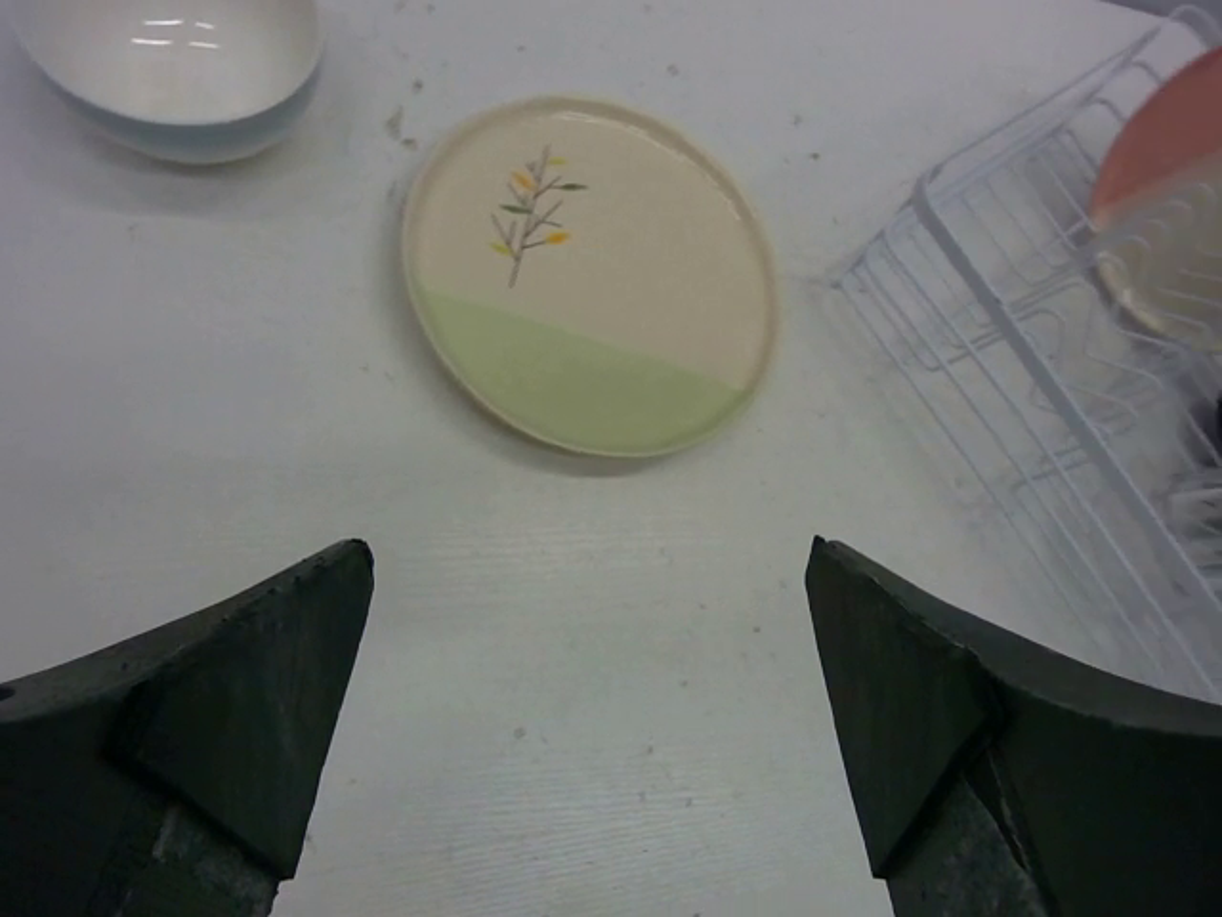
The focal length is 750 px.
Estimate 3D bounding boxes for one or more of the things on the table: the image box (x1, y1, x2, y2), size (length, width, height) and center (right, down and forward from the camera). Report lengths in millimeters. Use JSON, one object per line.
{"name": "beige and green plate", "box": [403, 97, 777, 457], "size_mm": [207, 205, 20], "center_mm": [-5, -102, 408]}

